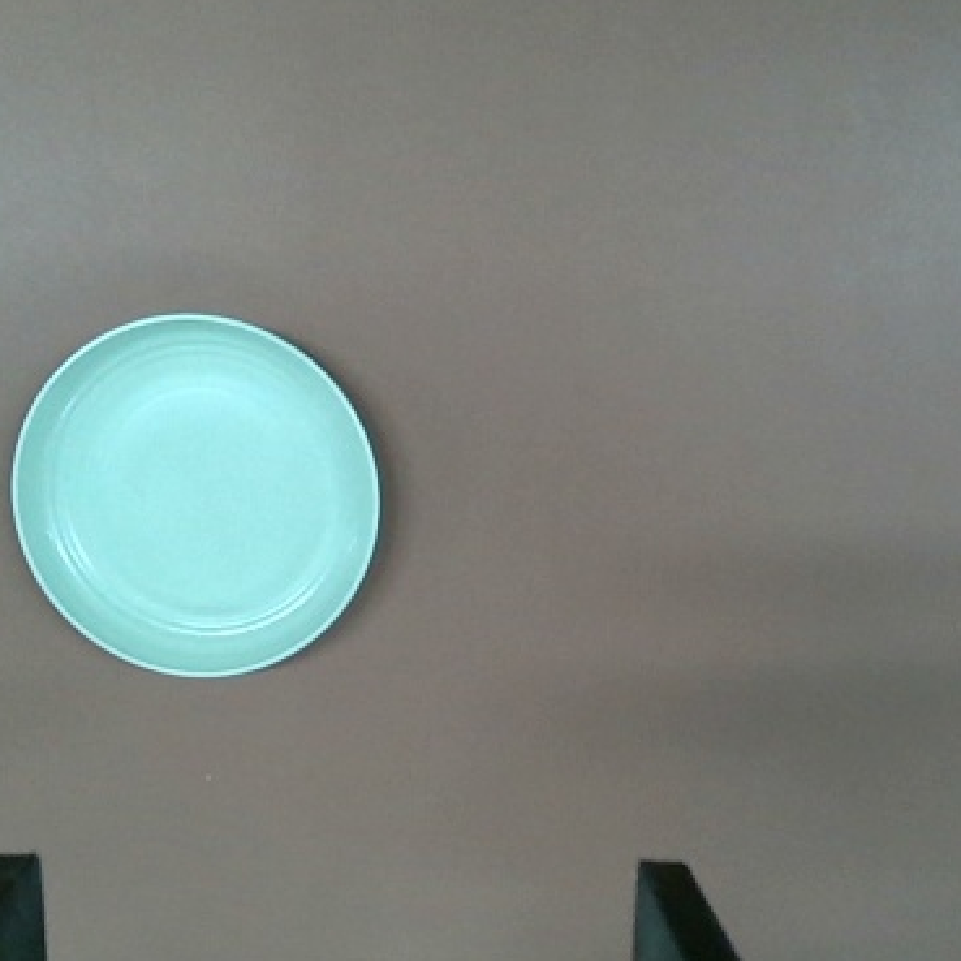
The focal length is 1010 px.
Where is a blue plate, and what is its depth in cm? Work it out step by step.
Position in the image: (196, 480)
Edge pixels: (14, 496), (378, 496)
Size in pixels = 378 - 14 = 364 px
Actual size ≈ 19.8 cm
Distance = focal length · actual size / size in pixels = 1010 · 19.8 / 364 = 54.9 cm
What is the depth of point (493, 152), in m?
0.53
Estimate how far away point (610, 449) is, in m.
0.56
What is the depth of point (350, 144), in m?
0.53
